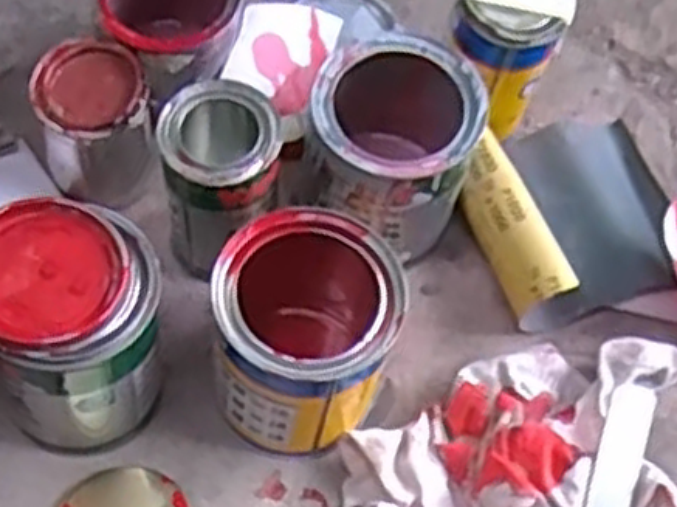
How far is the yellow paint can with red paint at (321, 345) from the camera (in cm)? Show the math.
Edge pixels: (308, 207), (308, 455)
Physical span ≈ 15.0 cm
Span in the image = 455 - 207 = 248 px
Focal length ≈ 1020 px
Distance from the camera = focal length · physical span / span in the image = 1020 · 15.0 / 248 = 61.7 cm
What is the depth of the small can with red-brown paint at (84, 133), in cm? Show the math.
Edge pixels: (75, 38), (118, 210)
Physical span ≈ 11.9 cm
Span in the image = √((118 - 75)² + (210 - 38)²) = 177 px
Distance from the camera = focal length · physical span / span in the image = 1020 · 11.9 / 177 = 68.6 cm
